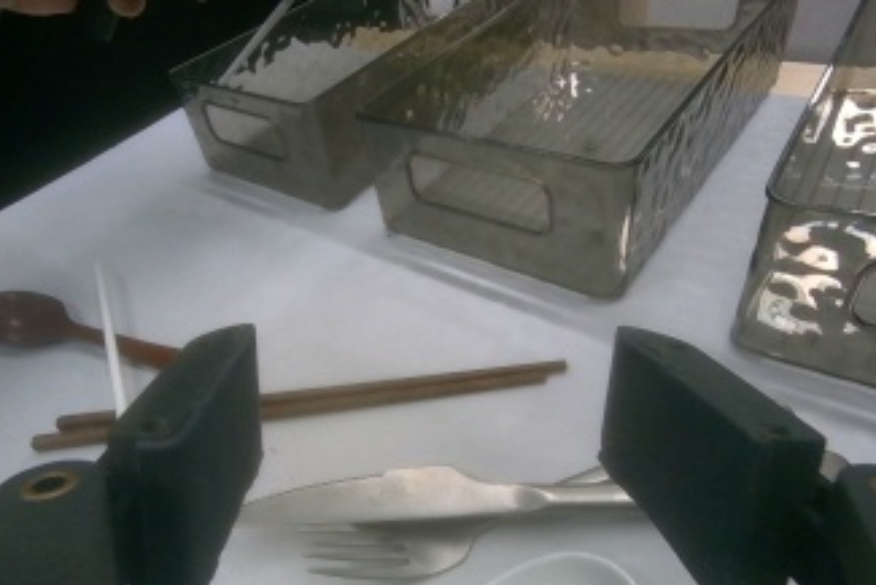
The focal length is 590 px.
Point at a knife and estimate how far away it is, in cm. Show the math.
Position in the image: (413, 491)
Edges: (433, 466), (435, 517)
Size in pixels = sqrt((435 - 433)^2 + (517 - 466)^2) = 51 px
Physical size ≈ 1.8 cm
Depth = focal length * physical size / size in pixels = 590 * 1.8 / 51 = 20.8 cm
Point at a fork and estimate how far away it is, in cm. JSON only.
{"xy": [394, 548], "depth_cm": 21.2}
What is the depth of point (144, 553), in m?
0.067
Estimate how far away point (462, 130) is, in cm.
38.9
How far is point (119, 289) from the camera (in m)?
0.377
